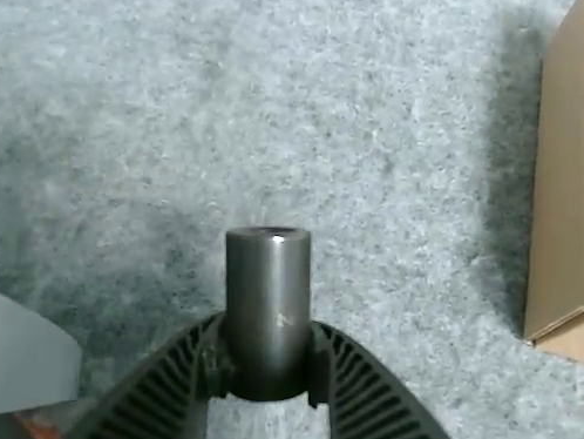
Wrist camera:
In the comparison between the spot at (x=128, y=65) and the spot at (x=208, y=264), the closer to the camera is the spot at (x=208, y=264).
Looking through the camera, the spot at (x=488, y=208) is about 210 mm away.
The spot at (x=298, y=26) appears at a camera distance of 248 mm.
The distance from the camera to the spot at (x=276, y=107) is 222 mm.
